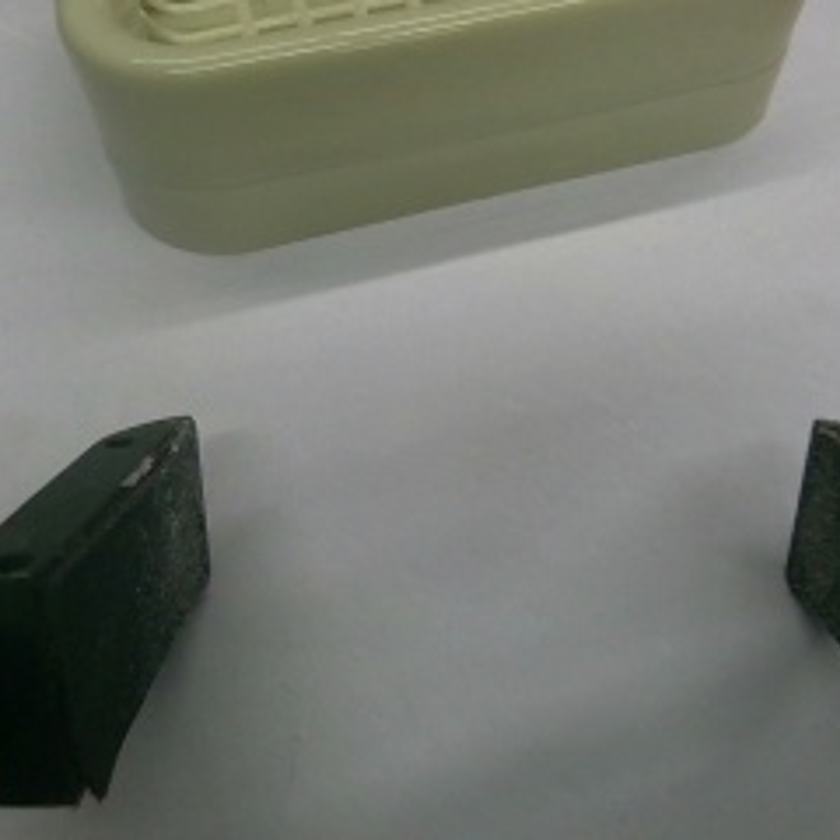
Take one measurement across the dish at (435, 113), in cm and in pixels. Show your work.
Physical size ~ 11.1 cm
Opposite edges: (99, 127), (750, 127)
Apparent size = 750 - 99 = 651 px
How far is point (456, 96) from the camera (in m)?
0.114
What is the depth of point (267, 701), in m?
0.093
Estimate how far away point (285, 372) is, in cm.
11.6
